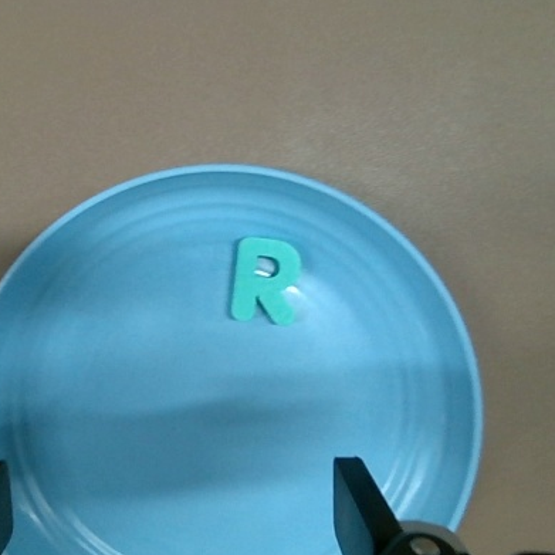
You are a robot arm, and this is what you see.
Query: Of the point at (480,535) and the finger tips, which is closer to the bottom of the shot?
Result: The point at (480,535) is nearer the bottom of the shot than the finger tips.
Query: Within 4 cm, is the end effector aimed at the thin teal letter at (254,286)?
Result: No
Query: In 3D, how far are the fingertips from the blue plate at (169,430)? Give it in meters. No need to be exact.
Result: Approximately 0.06 m.
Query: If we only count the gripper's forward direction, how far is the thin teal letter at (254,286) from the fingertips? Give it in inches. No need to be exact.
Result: Around 2 in forward.
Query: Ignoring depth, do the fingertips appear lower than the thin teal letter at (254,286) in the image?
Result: Yes.
